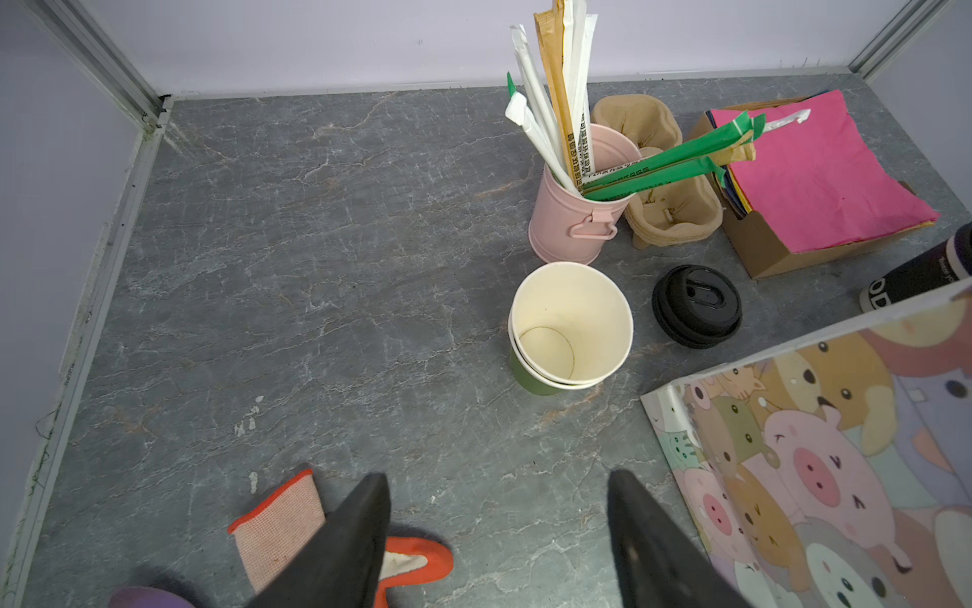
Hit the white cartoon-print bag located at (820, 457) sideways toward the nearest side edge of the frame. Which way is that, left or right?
right

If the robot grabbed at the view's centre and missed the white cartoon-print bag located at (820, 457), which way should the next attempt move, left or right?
right

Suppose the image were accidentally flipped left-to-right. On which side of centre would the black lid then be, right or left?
left

